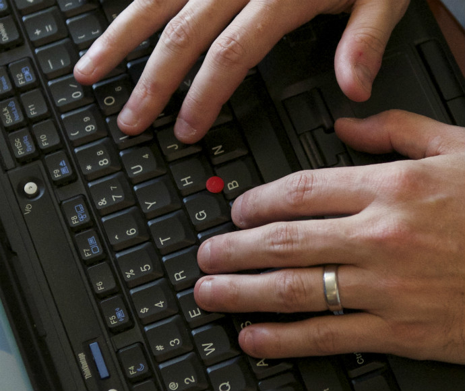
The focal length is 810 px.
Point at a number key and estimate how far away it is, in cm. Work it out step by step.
Pixel: (139, 265)
Edge pixels: (119, 268), (159, 261)
Apparent span = sqrt((159 - 119)^2 + (268 - 261)^2) = 41 px
Real span: about 1.7 cm
Distance from the camera = focal length * real span / apparent span = 810 * 1.7 / 41 = 33.6 cm
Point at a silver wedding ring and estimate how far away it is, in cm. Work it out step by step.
Pixel: (331, 289)
Edge pixels: (328, 265), (335, 314)
Apparent span = sqrt((335 - 328)^2 + (314 - 265)^2) = 49 px
Real span: about 2.0 cm
Distance from the camera = focal length * real span / apparent span = 810 * 2.0 / 49 = 33.1 cm
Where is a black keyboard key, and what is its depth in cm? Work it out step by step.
Pixel: (168, 338)
Edge pixels: (148, 342), (189, 336)
Apparent span = sqrt((189 - 148)^2 + (342 - 336)^2) = 41 px
Real span: about 1.7 cm
Distance from the camera = focal length * real span / apparent span = 810 * 1.7 / 41 = 33.6 cm
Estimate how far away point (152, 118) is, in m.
0.347
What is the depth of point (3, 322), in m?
0.334
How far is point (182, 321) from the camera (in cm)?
33.5
